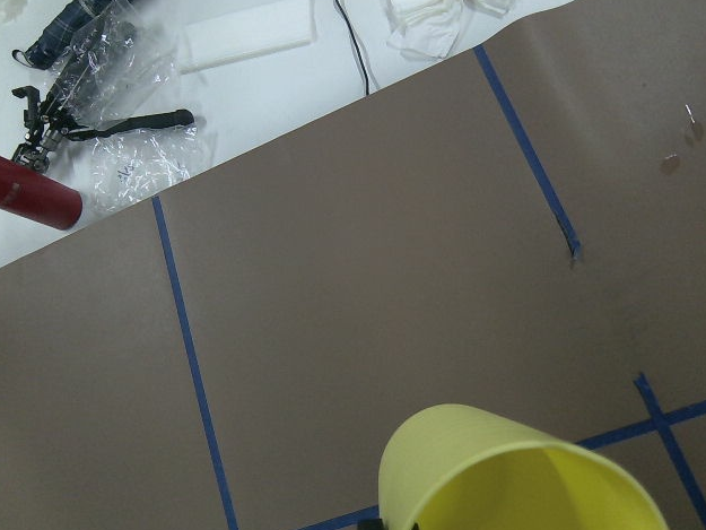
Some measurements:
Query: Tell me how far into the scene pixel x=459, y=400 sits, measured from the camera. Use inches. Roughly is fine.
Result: 19 in
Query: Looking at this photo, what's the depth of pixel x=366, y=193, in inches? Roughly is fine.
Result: 22 in
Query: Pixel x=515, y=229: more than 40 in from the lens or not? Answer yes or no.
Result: no
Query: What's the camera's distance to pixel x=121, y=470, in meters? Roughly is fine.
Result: 0.56 m
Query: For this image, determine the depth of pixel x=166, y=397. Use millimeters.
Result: 559 mm
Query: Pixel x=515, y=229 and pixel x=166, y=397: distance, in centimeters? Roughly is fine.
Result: 40 cm
